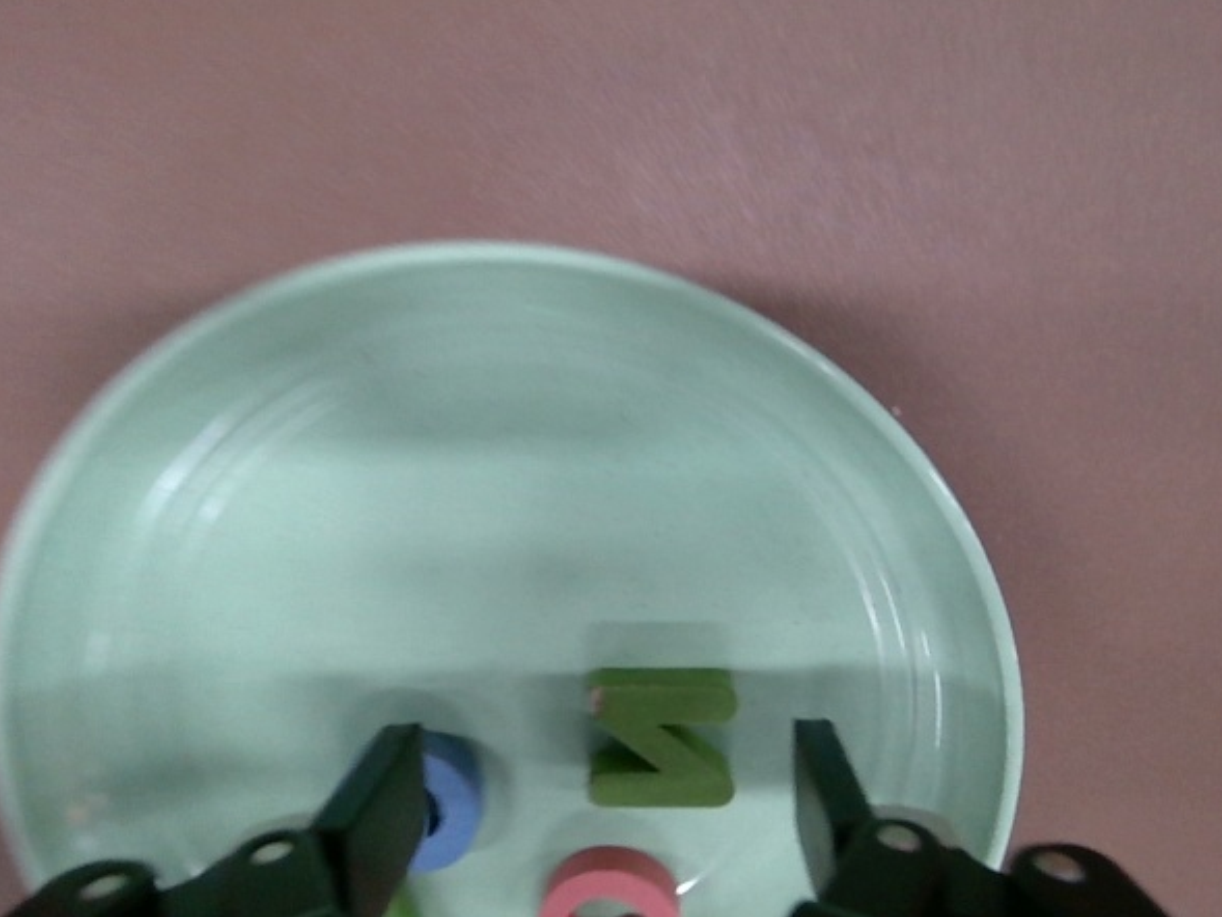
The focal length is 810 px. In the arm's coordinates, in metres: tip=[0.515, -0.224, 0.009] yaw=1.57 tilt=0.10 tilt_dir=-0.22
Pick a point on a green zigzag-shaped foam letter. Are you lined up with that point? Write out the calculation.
Green zigzag-shaped foam letter: pixel (660, 737)
Going straight down, the gripper lands at: (609, 736)
Offset right in the image ~ 0.011 m
Offset up in the image ~ -0.001 m
Image right, in the arm's axes = (cos(yaw), sin(yaw)) = (cos(1.57), sin(1.57)) = (0.001, 1.000)
Image up, in the arm's axes = (-sin(yaw), cos(yaw)) = (-1.000, 0.001)
Move = offset right * image right + offset up * image up = 0.011 * (0.001, 1.000) + (-0.001) * (-1.000, 0.001) = (0.001, 0.011) m
Goal = tip + move = (0.515, -0.224) + (0.001, 0.011) = (0.516, -0.213) m
Length of the move = sqrt(0.001**2 + 0.011**2) = 0.011 m
Lined up (within 0.02 m)? 0.011 < 0.02, so yes
